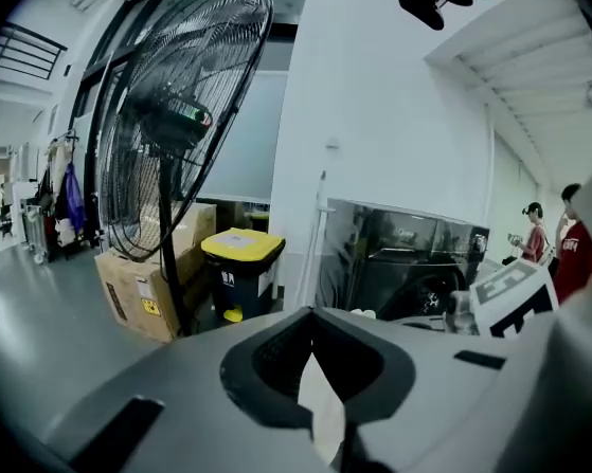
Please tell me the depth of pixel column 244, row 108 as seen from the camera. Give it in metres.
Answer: 1.157 m
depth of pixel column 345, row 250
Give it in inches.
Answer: 19.9 in
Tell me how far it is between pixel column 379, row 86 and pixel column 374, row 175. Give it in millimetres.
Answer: 729 mm
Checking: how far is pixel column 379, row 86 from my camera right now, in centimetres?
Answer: 82.7 cm
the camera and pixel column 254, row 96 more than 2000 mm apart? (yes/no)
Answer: no
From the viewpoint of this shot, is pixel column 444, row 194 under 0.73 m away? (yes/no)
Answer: no
